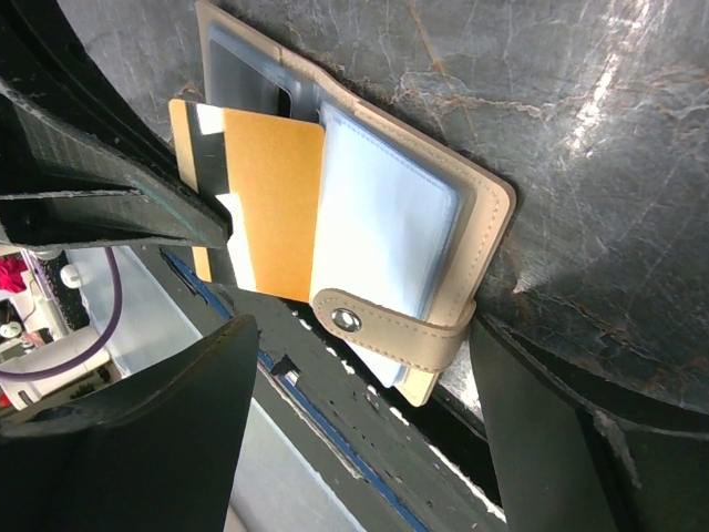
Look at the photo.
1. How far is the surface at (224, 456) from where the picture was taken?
Looks like 4.4 in.
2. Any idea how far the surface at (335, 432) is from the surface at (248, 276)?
About 4.3 in, straight-line.
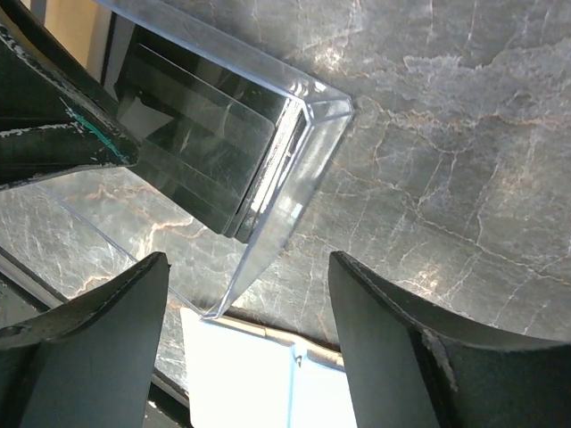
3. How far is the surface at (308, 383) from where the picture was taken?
Looks like 8.5 in.
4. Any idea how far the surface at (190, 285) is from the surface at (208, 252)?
About 1.2 in, straight-line.
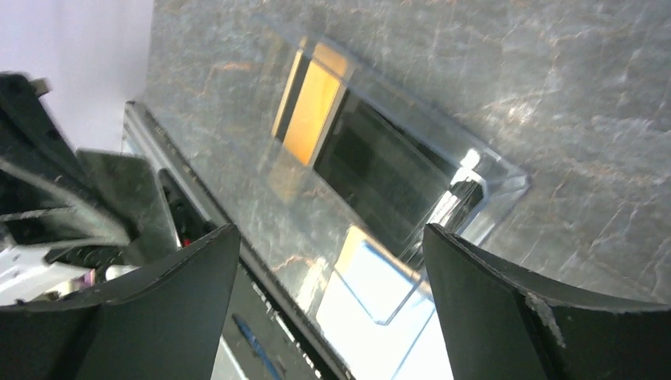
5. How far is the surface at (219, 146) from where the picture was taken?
Looks like 16.0 in.
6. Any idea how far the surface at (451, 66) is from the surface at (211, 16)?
About 12.3 in, straight-line.
